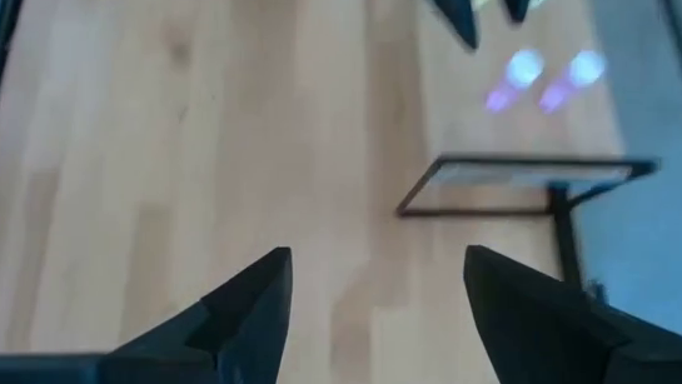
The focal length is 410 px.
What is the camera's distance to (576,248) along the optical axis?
50.9cm

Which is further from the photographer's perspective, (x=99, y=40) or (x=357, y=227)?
(x=99, y=40)

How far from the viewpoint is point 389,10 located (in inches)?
23.72

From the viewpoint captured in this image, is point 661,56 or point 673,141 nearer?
point 673,141

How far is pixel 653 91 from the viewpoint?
5.459ft

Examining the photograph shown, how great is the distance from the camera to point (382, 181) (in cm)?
52.3

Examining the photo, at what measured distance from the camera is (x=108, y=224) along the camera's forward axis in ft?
1.55

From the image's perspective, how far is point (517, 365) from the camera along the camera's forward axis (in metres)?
0.08

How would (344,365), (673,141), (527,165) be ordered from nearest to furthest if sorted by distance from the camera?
1. (527,165)
2. (344,365)
3. (673,141)

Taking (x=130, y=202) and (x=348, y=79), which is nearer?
(x=130, y=202)

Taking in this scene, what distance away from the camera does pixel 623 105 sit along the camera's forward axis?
5.329ft

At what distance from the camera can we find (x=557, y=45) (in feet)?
1.41

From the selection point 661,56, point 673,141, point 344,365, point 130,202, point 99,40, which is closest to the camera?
point 344,365

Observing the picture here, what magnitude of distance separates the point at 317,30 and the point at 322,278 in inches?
13.82

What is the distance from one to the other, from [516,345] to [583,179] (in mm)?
339

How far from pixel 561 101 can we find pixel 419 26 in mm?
281

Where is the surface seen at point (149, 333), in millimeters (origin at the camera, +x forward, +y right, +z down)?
(61, -29, 22)

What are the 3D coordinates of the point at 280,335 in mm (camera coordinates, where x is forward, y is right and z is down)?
(90, -14, 32)

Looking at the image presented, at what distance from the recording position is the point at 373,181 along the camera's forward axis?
52.2cm

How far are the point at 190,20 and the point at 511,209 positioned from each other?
20.15 inches

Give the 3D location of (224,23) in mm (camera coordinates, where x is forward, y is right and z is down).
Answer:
(570, -166, -241)

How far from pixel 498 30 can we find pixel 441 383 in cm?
39.6

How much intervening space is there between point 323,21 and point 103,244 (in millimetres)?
418
